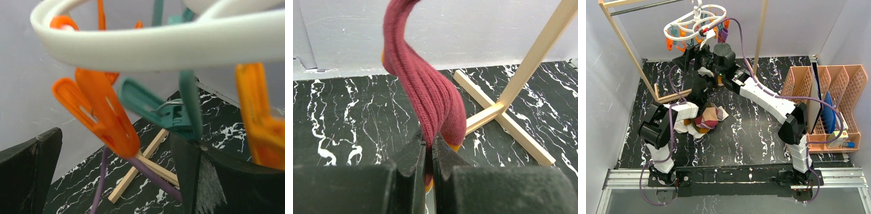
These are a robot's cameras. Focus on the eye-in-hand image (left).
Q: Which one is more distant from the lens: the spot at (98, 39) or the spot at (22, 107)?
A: The spot at (22, 107).
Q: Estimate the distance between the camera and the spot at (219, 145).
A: Around 54.9 centimeters.
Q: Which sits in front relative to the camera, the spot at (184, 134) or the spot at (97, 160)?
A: The spot at (184, 134).
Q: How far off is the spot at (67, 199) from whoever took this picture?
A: Around 55.4 centimeters.
